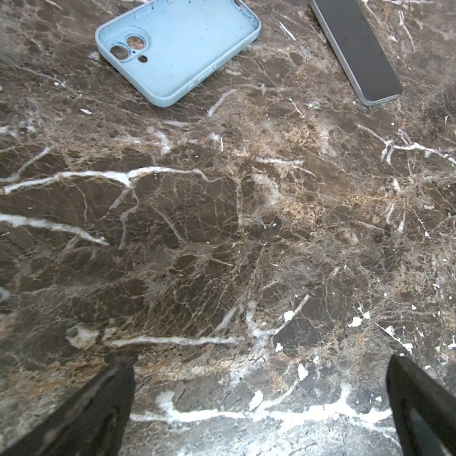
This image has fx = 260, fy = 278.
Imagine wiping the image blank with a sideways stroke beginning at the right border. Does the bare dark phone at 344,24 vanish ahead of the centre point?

yes

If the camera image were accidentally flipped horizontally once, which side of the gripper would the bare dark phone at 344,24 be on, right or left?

left

